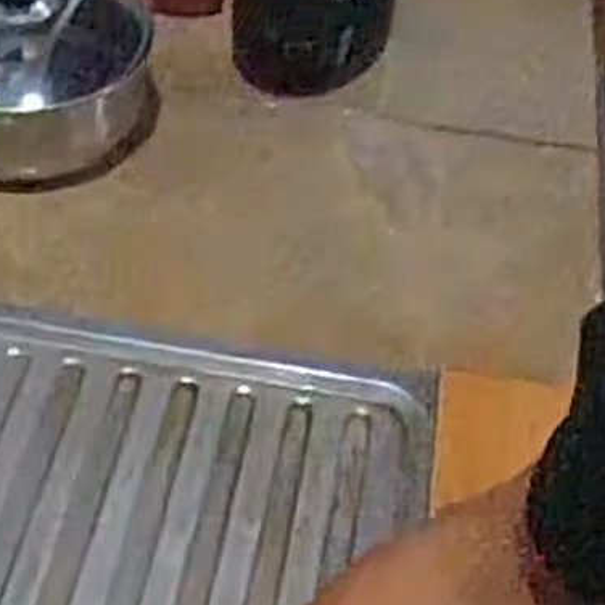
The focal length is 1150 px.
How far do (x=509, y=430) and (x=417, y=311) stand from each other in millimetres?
141

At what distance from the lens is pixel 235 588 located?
70.4 cm

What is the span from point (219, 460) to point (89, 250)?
22.6cm

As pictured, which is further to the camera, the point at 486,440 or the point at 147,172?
the point at 147,172

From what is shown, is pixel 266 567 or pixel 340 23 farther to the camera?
pixel 340 23

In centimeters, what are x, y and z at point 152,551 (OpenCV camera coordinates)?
(-9.6, 15.9, 72.2)

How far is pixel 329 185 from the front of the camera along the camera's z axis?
3.259 ft

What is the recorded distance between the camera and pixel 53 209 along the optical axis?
3.043 feet

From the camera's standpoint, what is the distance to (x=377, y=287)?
0.928 m

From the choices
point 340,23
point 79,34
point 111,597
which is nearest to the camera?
point 111,597

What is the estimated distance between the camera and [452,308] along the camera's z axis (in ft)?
3.026

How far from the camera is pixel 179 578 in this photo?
70.9 cm

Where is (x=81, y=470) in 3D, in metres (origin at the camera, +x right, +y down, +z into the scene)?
(-0.149, 0.113, 0.760)

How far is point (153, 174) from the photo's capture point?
3.195 ft

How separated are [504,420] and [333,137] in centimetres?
33.2

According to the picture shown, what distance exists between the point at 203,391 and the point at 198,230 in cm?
18.2

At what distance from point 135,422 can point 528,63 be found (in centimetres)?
68.8

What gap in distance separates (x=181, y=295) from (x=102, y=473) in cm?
18.8

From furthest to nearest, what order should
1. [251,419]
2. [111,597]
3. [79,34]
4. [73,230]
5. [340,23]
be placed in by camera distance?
[340,23] → [79,34] → [73,230] → [251,419] → [111,597]

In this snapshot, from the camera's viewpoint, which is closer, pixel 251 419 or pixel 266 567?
pixel 266 567

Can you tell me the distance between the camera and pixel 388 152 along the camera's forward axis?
1.025 m

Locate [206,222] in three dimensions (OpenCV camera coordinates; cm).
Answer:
(-7.9, -6.5, 95.2)

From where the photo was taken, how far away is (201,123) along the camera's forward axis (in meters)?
1.026
